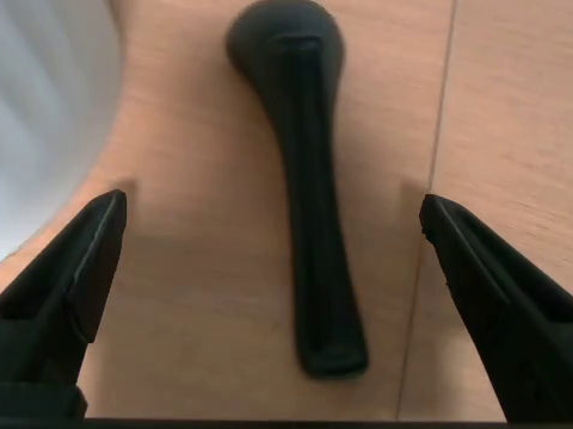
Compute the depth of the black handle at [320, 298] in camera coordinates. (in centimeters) 12.5 centimeters
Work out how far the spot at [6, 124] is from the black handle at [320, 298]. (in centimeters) 10.5 centimeters
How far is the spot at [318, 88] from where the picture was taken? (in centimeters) 13.6 centimeters
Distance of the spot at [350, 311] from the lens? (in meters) 0.127 meters
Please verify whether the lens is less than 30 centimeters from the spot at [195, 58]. yes
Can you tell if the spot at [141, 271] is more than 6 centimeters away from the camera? yes
